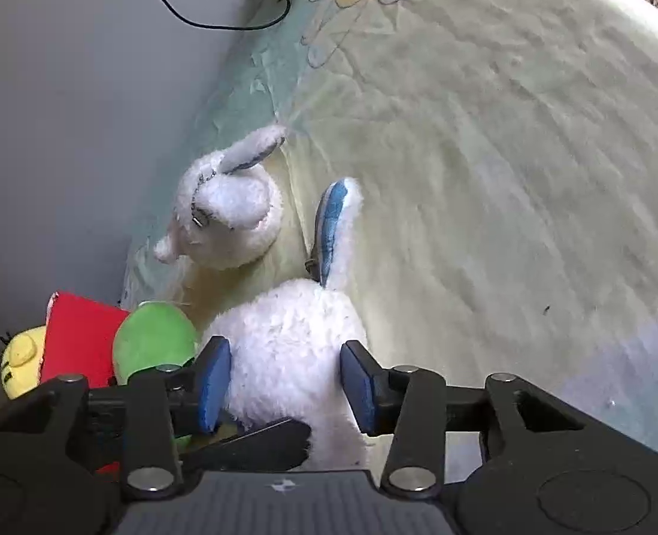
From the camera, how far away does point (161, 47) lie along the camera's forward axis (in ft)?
1.83

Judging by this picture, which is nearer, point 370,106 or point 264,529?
point 264,529

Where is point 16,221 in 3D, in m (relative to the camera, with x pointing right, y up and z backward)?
(-0.623, 0.086, -0.735)

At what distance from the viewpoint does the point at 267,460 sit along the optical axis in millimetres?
129

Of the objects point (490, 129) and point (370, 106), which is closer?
point (490, 129)

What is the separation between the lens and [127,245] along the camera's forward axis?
84.0 cm

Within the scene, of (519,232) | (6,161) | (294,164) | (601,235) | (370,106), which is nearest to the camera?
(601,235)

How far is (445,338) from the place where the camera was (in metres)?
0.16

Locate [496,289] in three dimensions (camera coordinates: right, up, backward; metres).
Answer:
(0.057, -0.008, -0.146)

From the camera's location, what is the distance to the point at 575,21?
5.33 inches

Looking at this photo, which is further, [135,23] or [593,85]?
[135,23]

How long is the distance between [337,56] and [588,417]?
0.974ft

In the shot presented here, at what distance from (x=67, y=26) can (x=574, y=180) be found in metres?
0.66

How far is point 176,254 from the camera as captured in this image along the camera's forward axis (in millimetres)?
296

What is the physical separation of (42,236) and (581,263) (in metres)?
0.94

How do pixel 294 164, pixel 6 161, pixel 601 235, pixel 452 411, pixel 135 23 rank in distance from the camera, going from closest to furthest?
pixel 452 411 → pixel 601 235 → pixel 294 164 → pixel 135 23 → pixel 6 161

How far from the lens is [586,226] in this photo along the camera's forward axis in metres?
0.12

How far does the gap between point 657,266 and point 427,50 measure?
16.5 centimetres

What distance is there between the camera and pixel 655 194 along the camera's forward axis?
0.10 m

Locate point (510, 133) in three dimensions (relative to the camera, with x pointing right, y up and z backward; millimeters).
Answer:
(70, 50, -156)

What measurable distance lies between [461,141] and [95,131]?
655 millimetres

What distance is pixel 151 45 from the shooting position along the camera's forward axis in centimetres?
55.3

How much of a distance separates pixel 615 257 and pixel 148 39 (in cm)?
63.9
